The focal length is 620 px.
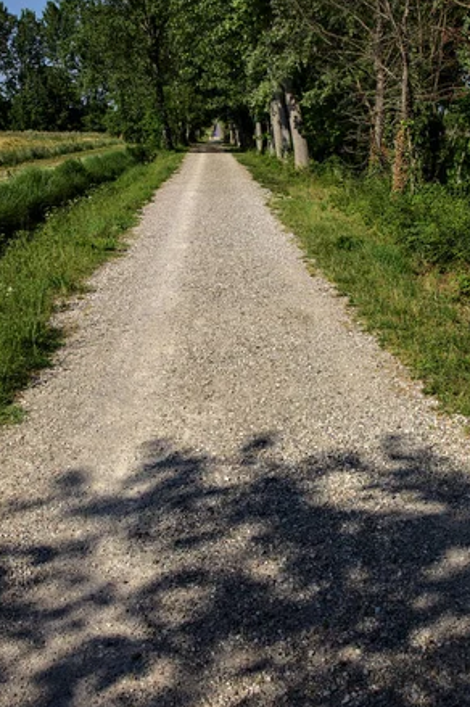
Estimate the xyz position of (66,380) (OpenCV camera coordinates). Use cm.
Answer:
(-166, 27, 610)

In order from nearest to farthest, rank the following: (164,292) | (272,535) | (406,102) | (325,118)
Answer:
1. (272,535)
2. (164,292)
3. (406,102)
4. (325,118)

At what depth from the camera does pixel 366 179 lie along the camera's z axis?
15942 mm

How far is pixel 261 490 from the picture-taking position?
4.25 metres

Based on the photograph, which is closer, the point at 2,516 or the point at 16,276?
the point at 2,516

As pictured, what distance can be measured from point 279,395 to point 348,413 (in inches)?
26.0

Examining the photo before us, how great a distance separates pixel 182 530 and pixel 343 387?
2.41 meters

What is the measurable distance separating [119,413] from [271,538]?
2.07m

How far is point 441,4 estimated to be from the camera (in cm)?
1135

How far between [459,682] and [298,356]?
3.87 meters

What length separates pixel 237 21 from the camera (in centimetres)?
1841

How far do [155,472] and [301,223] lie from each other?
31.7 ft

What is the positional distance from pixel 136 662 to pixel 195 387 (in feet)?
9.97

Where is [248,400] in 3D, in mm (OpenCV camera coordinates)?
(117, 404, 5533)

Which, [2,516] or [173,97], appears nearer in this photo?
[2,516]

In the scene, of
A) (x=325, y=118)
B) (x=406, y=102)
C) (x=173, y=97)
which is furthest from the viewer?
(x=173, y=97)

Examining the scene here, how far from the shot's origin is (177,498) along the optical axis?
4185 millimetres

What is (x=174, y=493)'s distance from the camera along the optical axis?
4.23 metres

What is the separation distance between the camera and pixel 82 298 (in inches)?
345

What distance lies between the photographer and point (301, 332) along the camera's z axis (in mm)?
7123

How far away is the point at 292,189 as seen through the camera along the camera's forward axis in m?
19.0

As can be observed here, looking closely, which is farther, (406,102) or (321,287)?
(406,102)

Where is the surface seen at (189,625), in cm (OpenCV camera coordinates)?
(-23, 133, 317)
